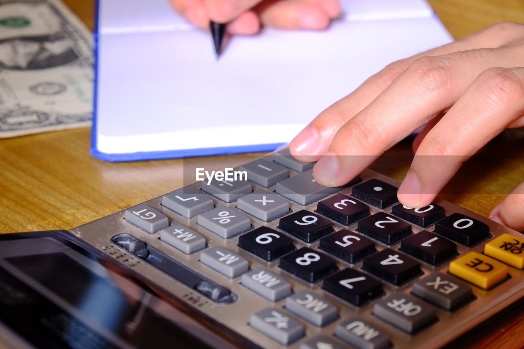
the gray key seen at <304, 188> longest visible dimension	30 millimetres
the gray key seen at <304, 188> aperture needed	14 millimetres
